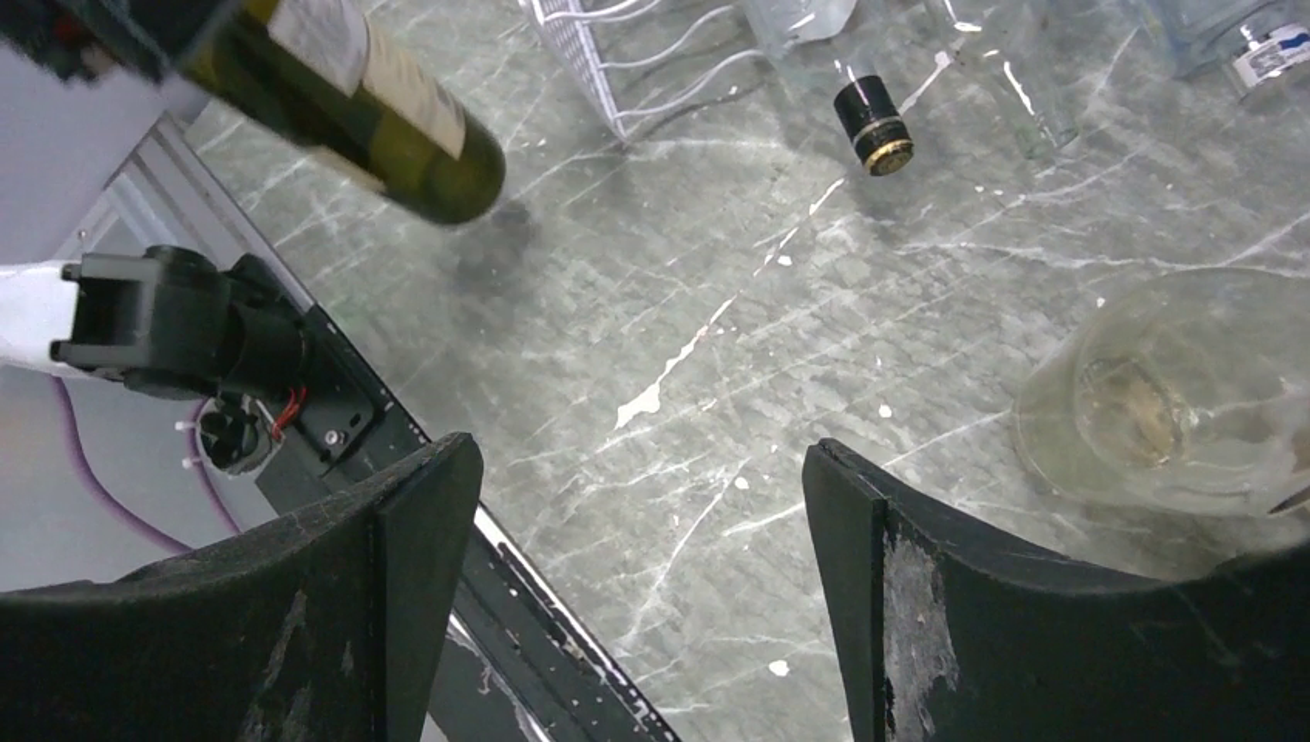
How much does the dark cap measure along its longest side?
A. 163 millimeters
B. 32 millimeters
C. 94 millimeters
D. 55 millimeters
D
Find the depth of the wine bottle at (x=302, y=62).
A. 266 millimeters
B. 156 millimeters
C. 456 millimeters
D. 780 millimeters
A
